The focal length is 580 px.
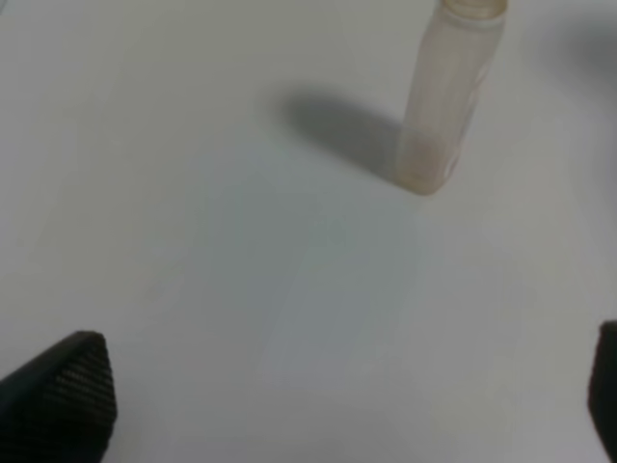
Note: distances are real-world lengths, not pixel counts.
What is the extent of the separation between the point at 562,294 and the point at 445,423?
138 millimetres

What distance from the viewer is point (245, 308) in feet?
1.304

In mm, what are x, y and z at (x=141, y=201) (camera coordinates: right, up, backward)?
(-131, 26, -445)

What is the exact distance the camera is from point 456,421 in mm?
361

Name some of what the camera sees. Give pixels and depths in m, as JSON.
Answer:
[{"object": "bottle", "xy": [446, 95], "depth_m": 0.390}]

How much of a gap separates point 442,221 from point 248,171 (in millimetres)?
159

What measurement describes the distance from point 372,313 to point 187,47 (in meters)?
0.320

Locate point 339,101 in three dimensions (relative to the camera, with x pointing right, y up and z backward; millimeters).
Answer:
(23, 120, -529)

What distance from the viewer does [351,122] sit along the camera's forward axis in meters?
0.514

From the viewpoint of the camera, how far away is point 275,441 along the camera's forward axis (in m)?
0.345

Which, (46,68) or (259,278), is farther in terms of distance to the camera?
(46,68)

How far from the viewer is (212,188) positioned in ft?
1.501

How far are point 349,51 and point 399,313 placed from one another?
29.0 cm

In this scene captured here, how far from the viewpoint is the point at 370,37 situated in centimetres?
59.2

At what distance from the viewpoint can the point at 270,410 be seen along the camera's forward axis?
0.356 meters

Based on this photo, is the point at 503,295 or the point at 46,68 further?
the point at 46,68

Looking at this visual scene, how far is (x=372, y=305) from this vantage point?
406mm
